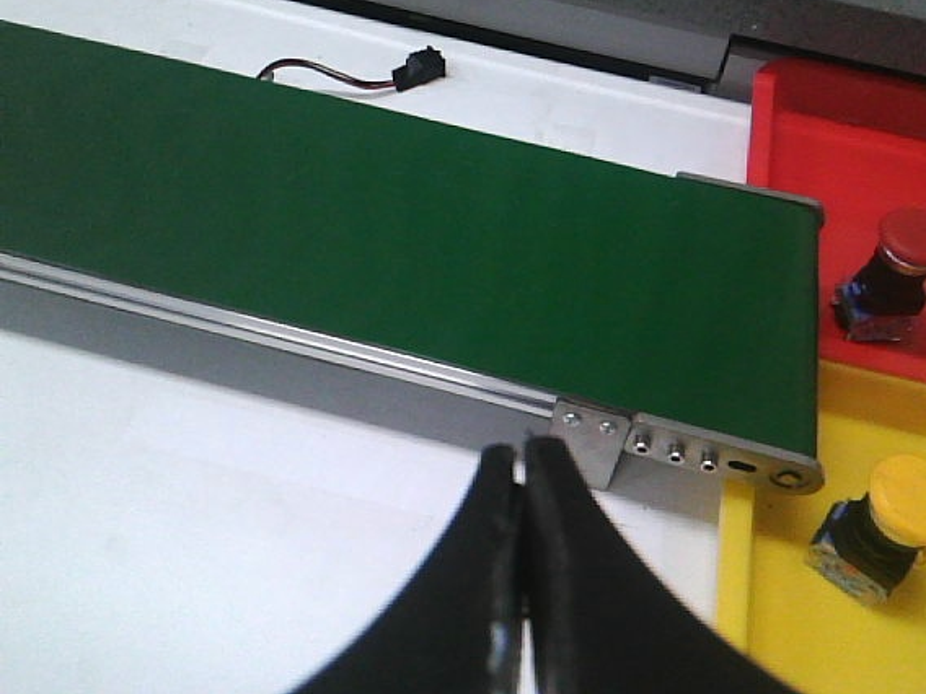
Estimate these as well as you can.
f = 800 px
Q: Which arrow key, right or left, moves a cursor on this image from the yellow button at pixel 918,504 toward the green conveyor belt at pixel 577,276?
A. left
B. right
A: A
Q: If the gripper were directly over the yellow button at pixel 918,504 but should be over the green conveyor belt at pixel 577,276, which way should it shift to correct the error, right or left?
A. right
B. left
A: B
